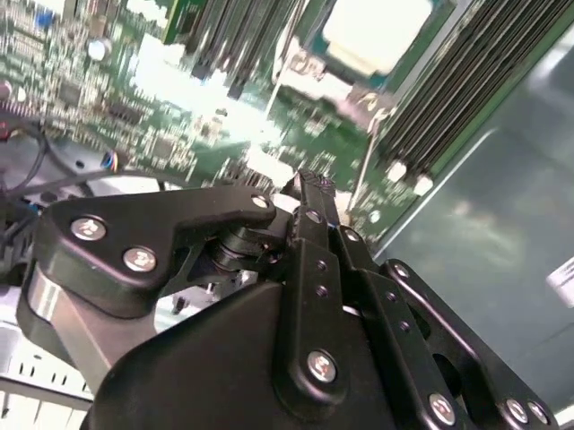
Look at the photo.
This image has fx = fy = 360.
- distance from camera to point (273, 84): 0.200 meters.
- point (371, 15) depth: 0.173 meters.
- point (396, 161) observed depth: 0.211 meters.
